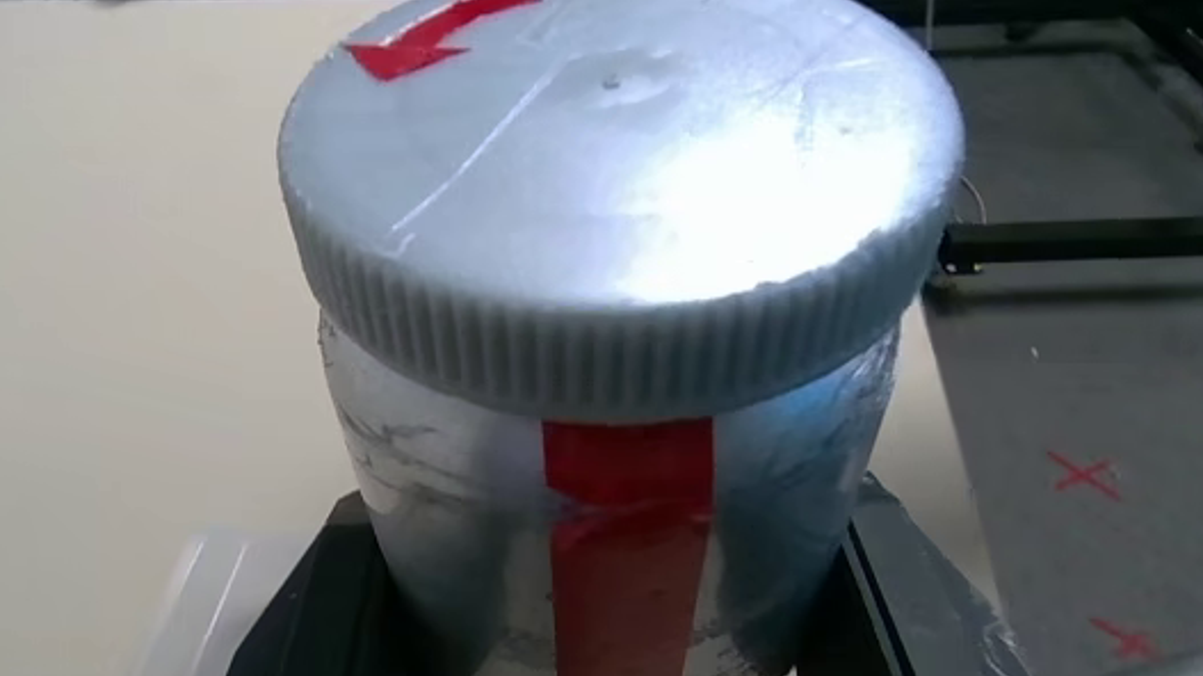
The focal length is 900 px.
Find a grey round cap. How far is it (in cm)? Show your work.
Position in the image: (628, 188)
Opposite edges: (284, 189), (950, 189)
Apparent span = 950 - 284 = 666 px
Actual span ~ 4.7 cm
Distance = focal length * actual span / apparent span = 900 * 4.7 / 666 = 6.4 cm
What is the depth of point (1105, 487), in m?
1.183
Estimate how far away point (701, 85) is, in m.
0.071
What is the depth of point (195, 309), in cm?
41.2
